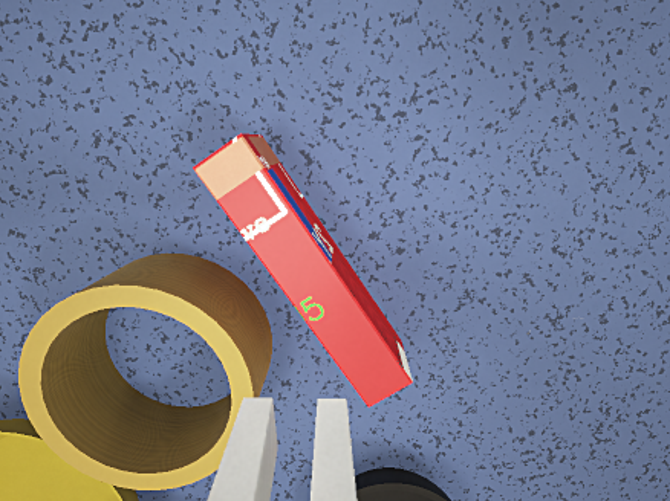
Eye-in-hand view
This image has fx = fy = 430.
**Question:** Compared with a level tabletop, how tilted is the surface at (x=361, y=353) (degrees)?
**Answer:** About 0°.

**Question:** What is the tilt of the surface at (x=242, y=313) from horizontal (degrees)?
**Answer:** About 90°.

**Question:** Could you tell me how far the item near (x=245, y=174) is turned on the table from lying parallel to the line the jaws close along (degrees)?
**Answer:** About 56°.

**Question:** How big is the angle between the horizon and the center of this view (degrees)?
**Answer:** About 76°.

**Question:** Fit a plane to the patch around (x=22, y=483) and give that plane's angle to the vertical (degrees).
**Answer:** About 90°.

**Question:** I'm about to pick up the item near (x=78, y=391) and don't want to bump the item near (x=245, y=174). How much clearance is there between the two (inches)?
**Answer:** About 1.0 in.

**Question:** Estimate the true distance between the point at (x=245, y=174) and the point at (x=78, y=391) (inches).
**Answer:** About 5.1 in.

